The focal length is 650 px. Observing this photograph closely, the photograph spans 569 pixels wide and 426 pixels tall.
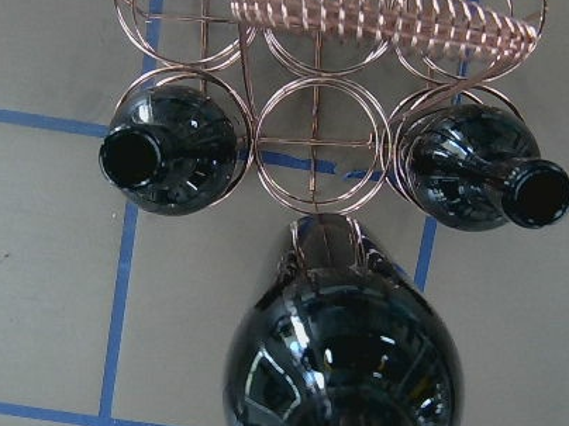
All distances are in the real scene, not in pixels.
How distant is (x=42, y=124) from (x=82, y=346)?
18.1cm

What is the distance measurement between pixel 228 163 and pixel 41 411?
0.32m

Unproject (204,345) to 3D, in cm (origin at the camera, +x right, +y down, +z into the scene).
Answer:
(-6.5, 10.9, 53.7)

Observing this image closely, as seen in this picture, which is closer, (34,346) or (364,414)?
(364,414)

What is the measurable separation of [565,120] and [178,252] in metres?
0.33

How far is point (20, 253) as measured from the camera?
0.53m

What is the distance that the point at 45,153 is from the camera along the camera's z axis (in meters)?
0.52

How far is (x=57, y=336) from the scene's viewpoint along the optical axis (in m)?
0.54

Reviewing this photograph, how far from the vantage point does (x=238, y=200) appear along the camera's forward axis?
0.52 meters

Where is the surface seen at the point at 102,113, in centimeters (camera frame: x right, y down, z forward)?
(-14.1, -7.7, 51.1)

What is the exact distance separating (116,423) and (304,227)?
31.4 cm

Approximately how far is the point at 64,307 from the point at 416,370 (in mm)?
418

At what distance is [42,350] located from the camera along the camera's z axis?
53.8 centimetres

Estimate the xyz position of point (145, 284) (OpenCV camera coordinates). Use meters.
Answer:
(-0.112, 0.058, 0.530)

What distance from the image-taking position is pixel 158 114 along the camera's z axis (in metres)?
0.34

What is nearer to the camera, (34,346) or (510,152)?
(510,152)

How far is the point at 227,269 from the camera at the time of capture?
0.53 m

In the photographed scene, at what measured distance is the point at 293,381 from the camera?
0.554 feet

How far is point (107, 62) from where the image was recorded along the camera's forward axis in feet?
1.66

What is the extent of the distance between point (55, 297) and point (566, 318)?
0.42 metres

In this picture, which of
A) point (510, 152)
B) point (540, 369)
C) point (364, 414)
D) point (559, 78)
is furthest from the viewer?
point (540, 369)

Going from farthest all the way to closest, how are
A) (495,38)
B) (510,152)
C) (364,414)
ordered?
(510,152)
(495,38)
(364,414)

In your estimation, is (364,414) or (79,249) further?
(79,249)
